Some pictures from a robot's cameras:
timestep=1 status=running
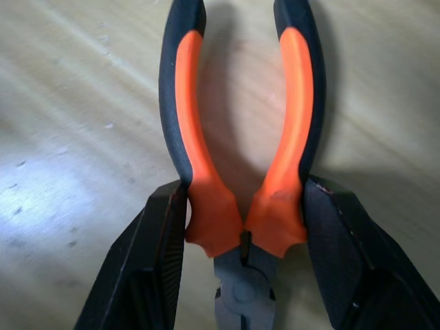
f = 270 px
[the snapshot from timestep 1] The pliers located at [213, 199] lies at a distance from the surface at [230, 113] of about 4 cm.
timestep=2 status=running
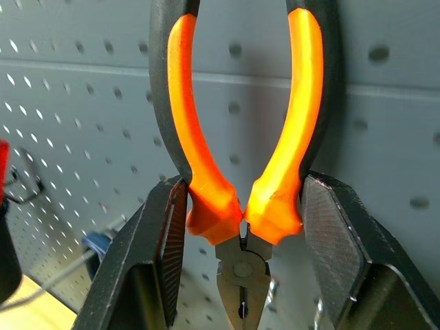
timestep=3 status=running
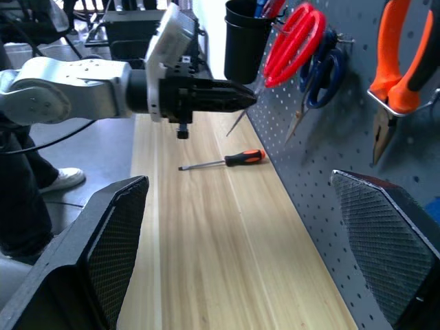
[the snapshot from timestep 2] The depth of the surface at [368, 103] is 9 cm.
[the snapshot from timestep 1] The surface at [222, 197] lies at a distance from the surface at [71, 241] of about 7 cm.
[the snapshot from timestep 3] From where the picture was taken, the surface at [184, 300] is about 34 cm away.
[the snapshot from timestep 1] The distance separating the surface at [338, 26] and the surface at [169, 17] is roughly 6 cm.
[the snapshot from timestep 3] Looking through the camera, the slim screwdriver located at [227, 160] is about 54 cm away.
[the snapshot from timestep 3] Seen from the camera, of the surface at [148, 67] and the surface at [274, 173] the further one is the surface at [274, 173].
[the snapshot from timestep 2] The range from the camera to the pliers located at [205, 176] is 9 cm.
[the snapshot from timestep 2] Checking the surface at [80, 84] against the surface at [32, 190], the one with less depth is the surface at [80, 84].
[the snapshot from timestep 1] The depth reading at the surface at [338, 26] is 10 cm.
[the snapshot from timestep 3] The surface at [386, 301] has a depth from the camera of 7 cm.
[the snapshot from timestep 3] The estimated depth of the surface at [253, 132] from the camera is 63 cm.
